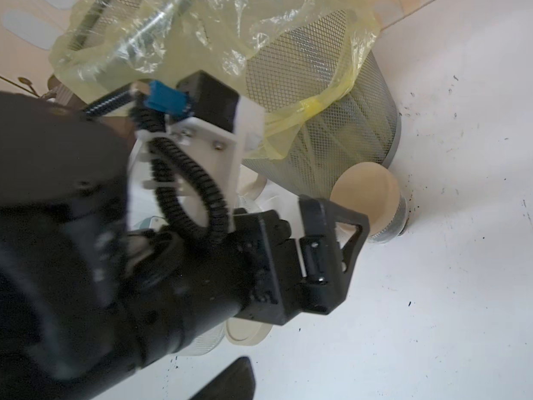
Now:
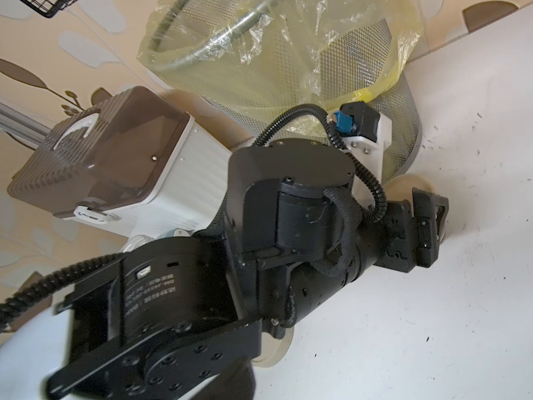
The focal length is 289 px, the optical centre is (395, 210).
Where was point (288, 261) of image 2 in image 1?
moved
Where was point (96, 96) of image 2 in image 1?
[52, 82]
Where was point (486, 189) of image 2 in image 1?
[464, 152]
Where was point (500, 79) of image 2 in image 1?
[476, 40]
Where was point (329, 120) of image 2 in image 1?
moved
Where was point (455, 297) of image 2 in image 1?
[435, 261]
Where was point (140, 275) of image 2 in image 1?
moved
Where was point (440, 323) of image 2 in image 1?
[421, 287]
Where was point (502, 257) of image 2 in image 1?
[481, 218]
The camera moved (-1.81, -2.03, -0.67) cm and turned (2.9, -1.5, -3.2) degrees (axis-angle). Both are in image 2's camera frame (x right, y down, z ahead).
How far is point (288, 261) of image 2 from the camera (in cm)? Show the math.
Same point in image 1: it moved, so can't triangulate
Depth by eye ≈ 16.5 cm
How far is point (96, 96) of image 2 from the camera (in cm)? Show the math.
Same point in image 1: (52, 82)
Lens distortion: small, but non-square pixels can throw off triangulation
Depth by eye ≈ 61.2 cm
